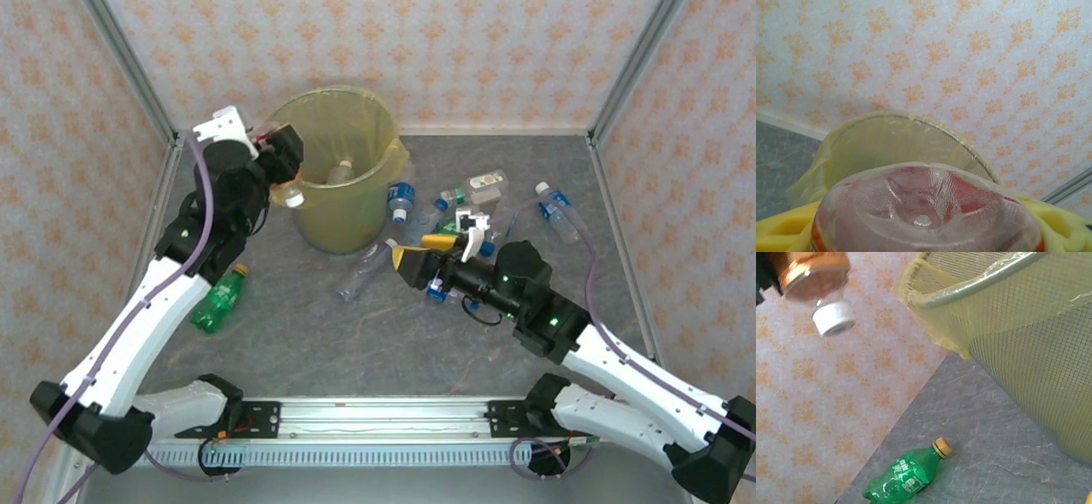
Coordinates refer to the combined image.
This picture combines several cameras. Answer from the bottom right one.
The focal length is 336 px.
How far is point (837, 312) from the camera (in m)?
0.26
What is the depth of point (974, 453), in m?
0.53
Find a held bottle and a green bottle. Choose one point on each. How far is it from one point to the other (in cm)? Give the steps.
Held bottle: pixel (813, 259), depth ≈ 24.2 cm
Green bottle: pixel (904, 479), depth ≈ 52.3 cm
Gap in the image plane ≈ 24.9 cm
Depth gap = 52.3 - 24.2 = 28.1 cm
Distance = √(gap in the image plane² + depth gap²) = √(24.9² + 28.1²) = 37.5 cm
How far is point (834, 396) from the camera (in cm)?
75.2
